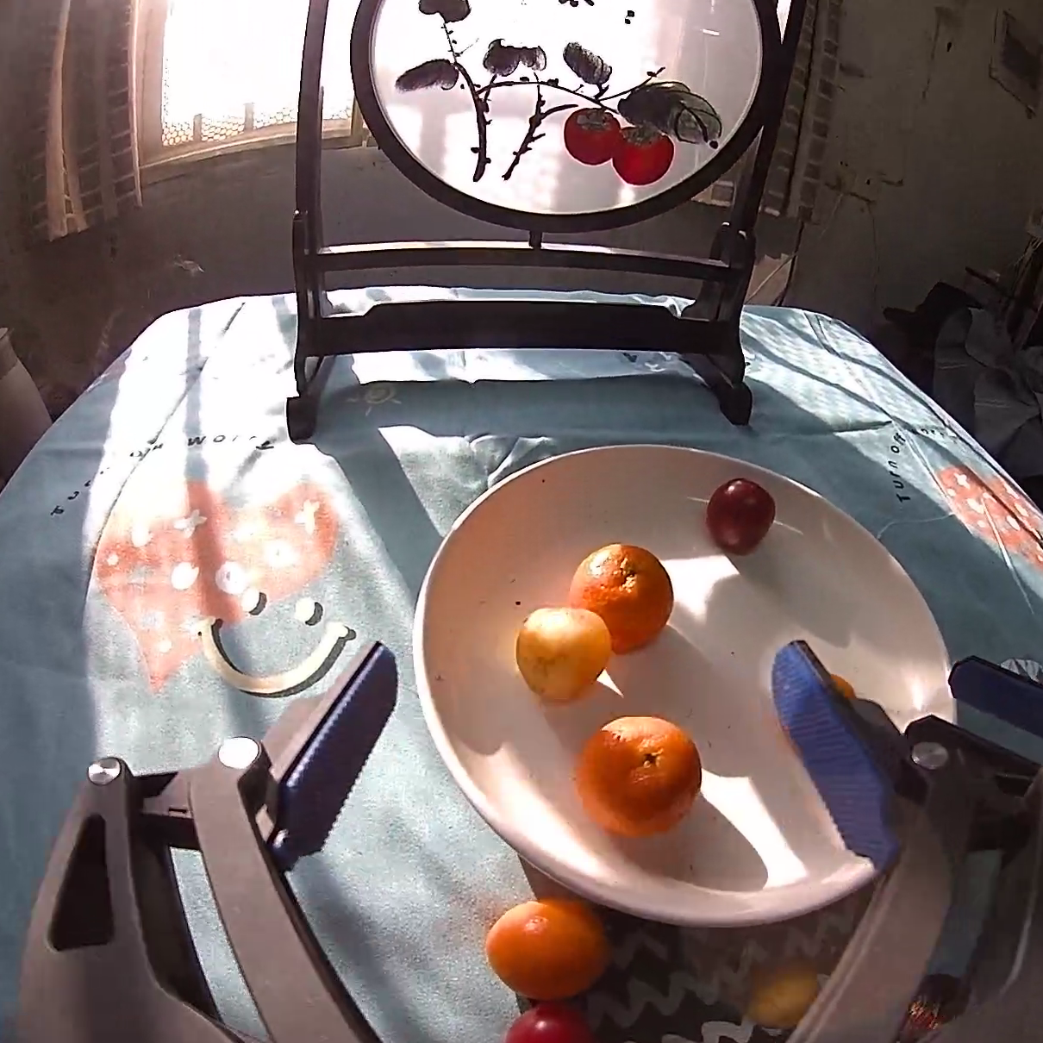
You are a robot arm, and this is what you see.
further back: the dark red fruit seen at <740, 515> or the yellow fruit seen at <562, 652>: the dark red fruit
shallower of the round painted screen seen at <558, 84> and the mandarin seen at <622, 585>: the mandarin
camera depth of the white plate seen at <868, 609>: 264 millimeters
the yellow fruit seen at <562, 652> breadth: 38 millimeters
